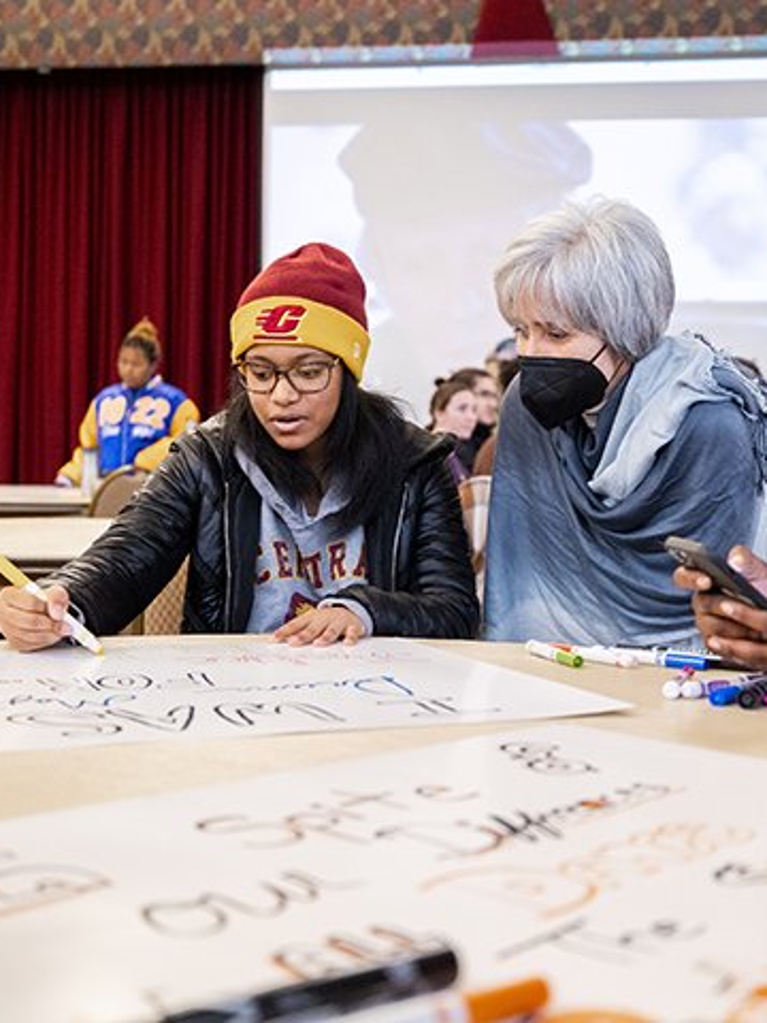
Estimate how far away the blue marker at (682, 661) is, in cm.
140.0
